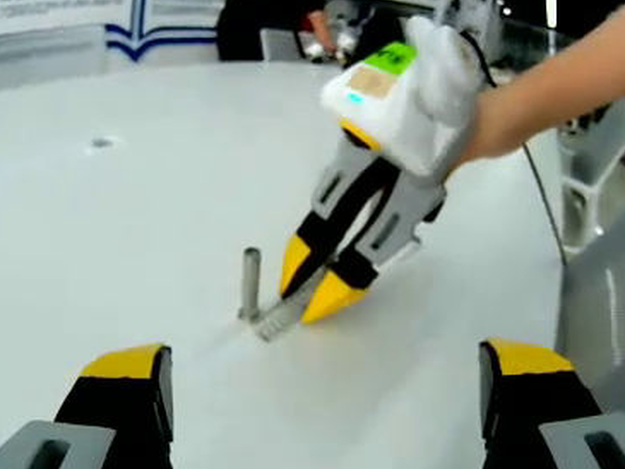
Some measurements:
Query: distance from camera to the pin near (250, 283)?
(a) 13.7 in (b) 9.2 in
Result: b
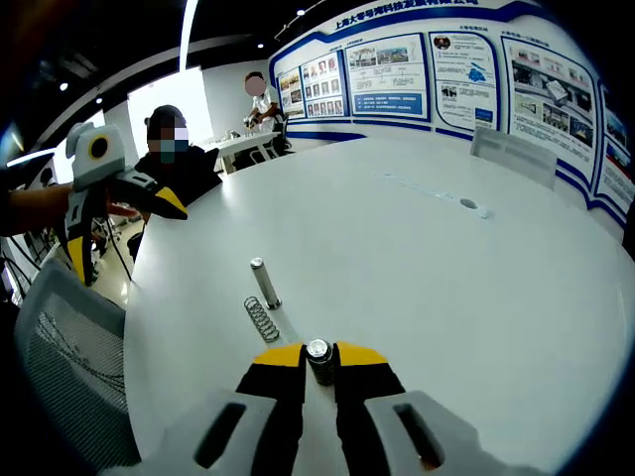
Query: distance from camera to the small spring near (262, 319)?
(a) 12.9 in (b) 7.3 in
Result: b
